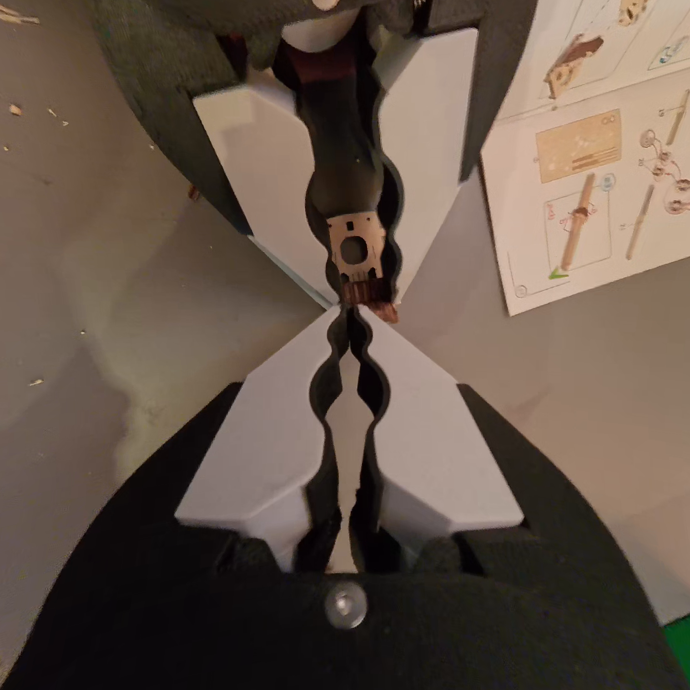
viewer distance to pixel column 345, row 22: 12.5cm
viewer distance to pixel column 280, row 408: 8.7cm
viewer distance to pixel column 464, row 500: 6.6cm
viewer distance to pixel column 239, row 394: 9.1cm
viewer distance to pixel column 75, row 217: 15.8cm
